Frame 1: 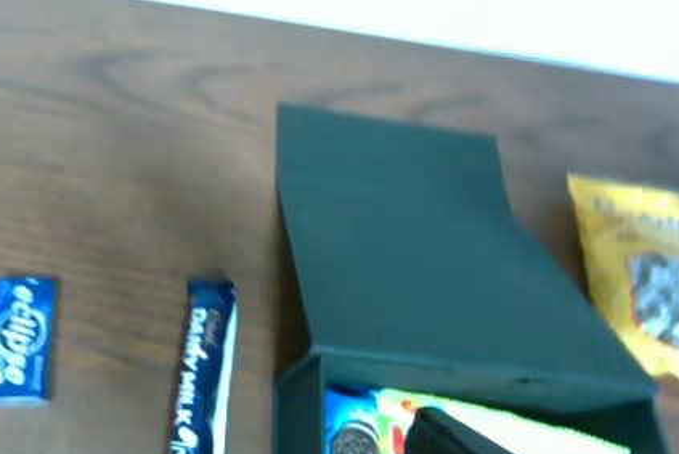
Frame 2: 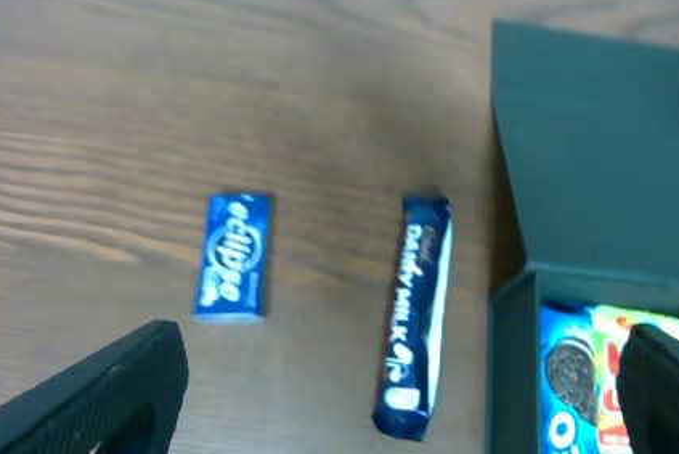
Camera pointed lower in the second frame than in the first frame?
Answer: yes
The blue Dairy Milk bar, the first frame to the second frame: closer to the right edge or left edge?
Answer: right edge
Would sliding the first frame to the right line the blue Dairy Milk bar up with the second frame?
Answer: yes
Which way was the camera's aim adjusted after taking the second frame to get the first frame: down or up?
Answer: up
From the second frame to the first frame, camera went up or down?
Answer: up
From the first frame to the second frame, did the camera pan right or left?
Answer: left
